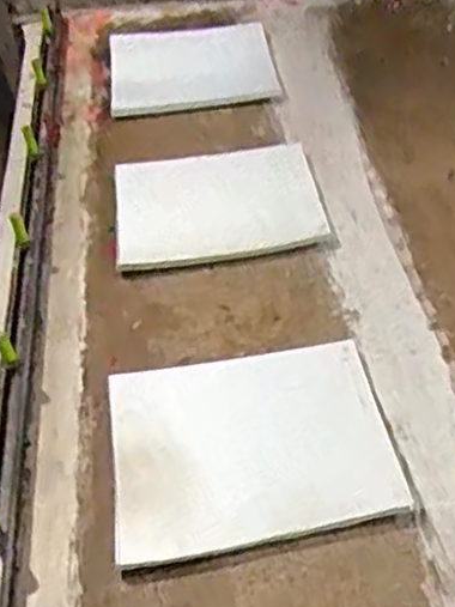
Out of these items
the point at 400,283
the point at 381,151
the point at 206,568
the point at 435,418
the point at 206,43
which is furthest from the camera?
the point at 206,43

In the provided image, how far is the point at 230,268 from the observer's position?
914mm

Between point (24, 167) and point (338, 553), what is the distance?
2.018 feet

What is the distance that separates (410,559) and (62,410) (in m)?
0.368

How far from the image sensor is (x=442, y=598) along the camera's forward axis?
64.7 cm

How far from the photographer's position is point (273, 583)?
0.665 m

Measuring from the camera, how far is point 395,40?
1233 mm

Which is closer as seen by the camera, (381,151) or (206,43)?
(381,151)

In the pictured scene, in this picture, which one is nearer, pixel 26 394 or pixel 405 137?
pixel 26 394

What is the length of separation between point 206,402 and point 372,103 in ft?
1.982

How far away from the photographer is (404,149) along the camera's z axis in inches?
41.34

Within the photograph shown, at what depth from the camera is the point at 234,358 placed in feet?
2.655

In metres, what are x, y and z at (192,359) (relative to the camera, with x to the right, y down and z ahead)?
(-0.038, 0.060, 0.818)

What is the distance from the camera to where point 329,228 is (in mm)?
936

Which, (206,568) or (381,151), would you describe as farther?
(381,151)

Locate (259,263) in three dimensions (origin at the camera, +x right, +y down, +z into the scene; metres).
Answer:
(0.039, -0.050, 0.914)

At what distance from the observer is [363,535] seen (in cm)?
67.8

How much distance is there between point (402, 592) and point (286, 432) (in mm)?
175

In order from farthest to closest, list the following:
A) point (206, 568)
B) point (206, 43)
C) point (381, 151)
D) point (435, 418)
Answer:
1. point (206, 43)
2. point (381, 151)
3. point (435, 418)
4. point (206, 568)

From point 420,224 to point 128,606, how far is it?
564 mm

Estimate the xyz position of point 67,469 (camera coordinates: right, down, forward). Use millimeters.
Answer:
(-155, 160, 741)

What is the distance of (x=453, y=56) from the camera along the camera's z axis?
1.191m

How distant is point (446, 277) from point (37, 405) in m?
0.487
